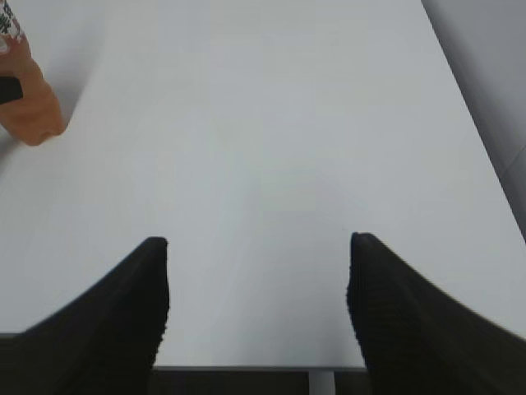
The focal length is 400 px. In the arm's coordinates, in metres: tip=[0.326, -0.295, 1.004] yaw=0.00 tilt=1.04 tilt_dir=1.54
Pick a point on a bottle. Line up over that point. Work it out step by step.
Bottle: pixel (29, 99)
Spot straight below the gripper: (245, 389)
Error right in the picture ≈ -0.220 m
Error up in the picture ≈ 0.261 m
Picture right, in the arm's axes = (cos(yaw), sin(yaw)) = (cos(0.00), sin(0.00)) = (1.000, 0.000)
Picture up, in the arm's axes = (-sin(yaw), cos(yaw)) = (0.000, 1.000)
Move = error right × picture right + error up × picture up = -0.220 × (1.000, 0.000) + 0.261 × (0.000, 1.000) = (-0.220, 0.261) m
New position = tip + move = (0.326, -0.295) + (-0.220, 0.261) = (0.106, -0.034) m
Length of the move = √((-0.220)² + 0.261²) = 0.341 m
Lined up already (within 0.02 m)? 0.341 ≥ 0.02, so no
